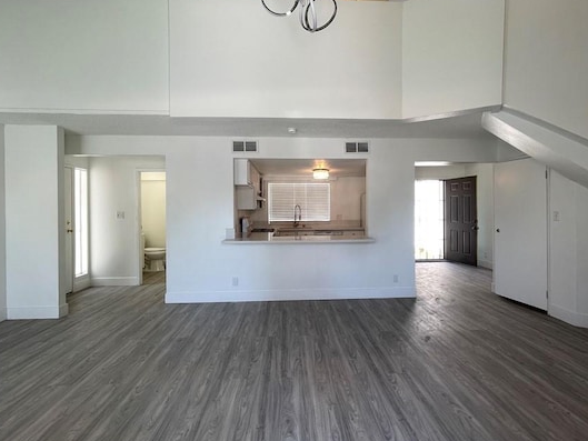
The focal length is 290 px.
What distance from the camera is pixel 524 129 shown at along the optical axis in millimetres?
2955

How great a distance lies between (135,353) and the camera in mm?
2999

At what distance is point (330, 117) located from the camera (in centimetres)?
336

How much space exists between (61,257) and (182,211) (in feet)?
5.22

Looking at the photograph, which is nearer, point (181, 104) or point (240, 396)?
point (240, 396)

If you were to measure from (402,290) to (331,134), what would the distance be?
104 inches

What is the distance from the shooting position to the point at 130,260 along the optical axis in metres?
5.48

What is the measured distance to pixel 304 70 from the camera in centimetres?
328

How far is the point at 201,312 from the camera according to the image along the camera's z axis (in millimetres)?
4094

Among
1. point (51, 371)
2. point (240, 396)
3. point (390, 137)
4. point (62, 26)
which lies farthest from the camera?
point (390, 137)

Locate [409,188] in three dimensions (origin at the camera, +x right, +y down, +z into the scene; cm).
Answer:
(183, -52, 449)

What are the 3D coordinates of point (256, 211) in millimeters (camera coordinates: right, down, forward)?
(-966, -255, 7579)

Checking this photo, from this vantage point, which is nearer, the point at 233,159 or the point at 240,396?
the point at 240,396

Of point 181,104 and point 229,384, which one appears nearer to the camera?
point 229,384

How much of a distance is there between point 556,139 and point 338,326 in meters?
3.10

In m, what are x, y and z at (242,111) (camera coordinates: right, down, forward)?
(-0.59, -1.28, 3.35)

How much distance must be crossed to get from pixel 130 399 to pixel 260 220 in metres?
5.66

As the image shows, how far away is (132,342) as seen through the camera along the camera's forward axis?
3.25 m

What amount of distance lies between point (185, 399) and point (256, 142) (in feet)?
10.9

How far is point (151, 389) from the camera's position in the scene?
2405mm

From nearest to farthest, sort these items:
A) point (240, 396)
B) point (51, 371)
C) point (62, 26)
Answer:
point (240, 396), point (51, 371), point (62, 26)

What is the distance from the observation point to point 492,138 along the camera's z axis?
440 centimetres

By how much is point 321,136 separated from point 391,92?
1.26 m
